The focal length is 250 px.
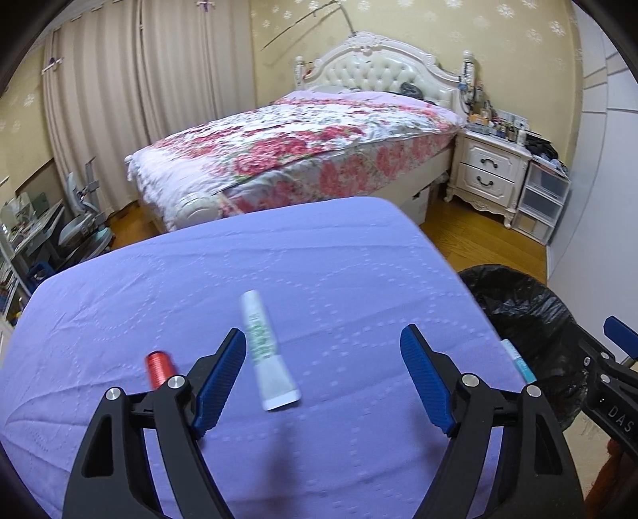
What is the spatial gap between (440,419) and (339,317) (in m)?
0.13

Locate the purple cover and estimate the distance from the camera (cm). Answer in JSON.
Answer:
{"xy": [319, 271], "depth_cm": 23.0}

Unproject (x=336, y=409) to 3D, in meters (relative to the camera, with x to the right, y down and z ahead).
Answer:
(0.009, 0.089, 0.136)

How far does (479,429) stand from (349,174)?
732 millimetres

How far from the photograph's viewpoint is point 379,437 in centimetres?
11.9

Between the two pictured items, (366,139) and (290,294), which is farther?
(366,139)

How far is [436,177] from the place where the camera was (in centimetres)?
133.9

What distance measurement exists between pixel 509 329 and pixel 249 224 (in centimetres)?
42.3

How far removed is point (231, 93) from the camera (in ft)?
7.23

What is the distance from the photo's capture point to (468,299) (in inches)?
7.43

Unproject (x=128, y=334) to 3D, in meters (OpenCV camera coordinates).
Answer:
(-0.193, 0.066, 0.181)

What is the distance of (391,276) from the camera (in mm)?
216

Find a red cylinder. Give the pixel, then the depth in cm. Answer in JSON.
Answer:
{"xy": [160, 365], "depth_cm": 14.0}

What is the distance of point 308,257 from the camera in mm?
246

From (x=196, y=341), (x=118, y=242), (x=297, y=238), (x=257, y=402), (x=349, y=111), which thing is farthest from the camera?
(x=118, y=242)

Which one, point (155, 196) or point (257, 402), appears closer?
point (257, 402)

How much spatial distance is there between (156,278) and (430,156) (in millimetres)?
1299

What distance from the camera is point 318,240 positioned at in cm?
26.6

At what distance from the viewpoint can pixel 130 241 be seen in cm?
157.8

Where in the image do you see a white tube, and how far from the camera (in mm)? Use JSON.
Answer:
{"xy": [265, 354], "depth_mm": 159}
